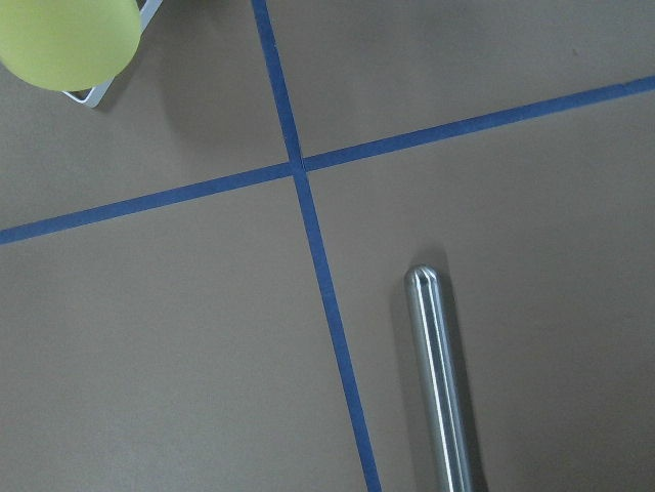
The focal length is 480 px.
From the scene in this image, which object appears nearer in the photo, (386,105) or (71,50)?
(71,50)

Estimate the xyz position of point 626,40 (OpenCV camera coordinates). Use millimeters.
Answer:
(206, -144, 327)

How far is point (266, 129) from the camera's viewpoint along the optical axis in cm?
32.9

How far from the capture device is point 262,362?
0.34 metres

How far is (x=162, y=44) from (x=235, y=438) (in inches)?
11.04

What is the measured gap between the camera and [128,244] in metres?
0.33

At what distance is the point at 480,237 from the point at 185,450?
0.26 meters

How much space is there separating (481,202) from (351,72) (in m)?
0.13

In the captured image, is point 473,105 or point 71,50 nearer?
point 71,50

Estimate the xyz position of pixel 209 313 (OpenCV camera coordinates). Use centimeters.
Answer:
(-8.4, 4.5, 33.7)

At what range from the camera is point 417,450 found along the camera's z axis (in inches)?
13.55

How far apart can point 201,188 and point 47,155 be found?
0.357ft

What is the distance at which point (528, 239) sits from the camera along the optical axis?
0.34 meters

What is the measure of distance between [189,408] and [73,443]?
8.9cm

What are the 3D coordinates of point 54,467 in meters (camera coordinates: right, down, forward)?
(-0.198, 0.159, 0.344)

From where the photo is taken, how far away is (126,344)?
0.34 meters

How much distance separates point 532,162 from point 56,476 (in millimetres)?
408

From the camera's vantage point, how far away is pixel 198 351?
33.9 cm

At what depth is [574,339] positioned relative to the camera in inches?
13.36

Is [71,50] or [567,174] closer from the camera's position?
[71,50]

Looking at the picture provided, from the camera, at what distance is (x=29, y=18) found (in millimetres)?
196
